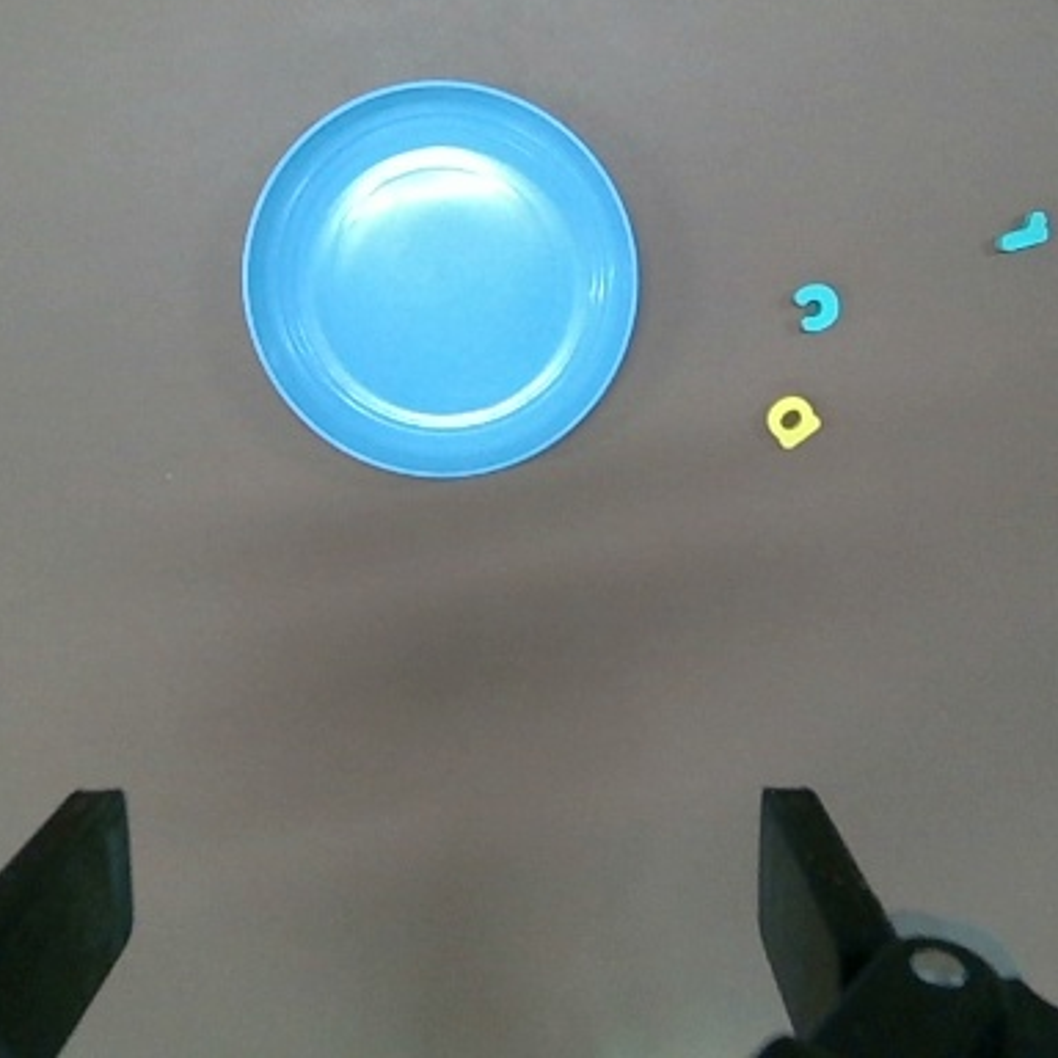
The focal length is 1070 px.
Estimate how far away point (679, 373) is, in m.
0.569
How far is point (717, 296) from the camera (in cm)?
56.3
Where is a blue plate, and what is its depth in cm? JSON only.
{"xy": [442, 246], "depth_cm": 54.9}
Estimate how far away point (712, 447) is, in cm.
57.6
